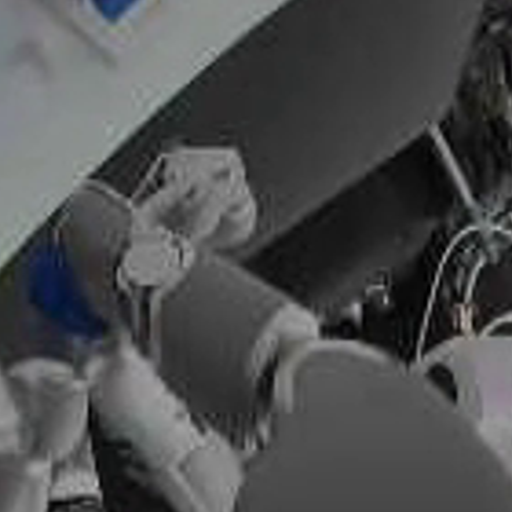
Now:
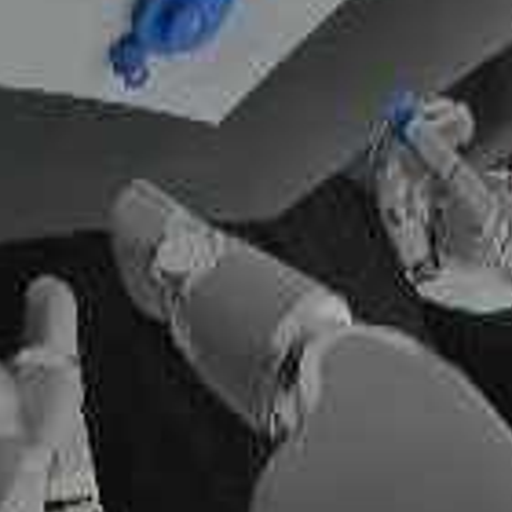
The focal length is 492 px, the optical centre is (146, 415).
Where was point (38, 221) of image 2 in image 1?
out of view
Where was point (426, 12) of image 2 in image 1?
[243, 144]
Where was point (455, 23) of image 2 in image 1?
[283, 156]
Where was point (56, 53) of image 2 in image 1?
out of view
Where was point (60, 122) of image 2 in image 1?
out of view
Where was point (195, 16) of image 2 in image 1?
out of view
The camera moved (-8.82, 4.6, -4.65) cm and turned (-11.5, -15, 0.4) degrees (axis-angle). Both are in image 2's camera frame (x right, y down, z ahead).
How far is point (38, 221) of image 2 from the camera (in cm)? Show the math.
Match in image 1: out of view, so can't triangulate
Depth by eye: about 41.6 cm
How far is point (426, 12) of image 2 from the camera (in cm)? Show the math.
Match in image 1: (243, 144)
Lens distortion: too large to triangulate
Depth by eye: about 36.2 cm
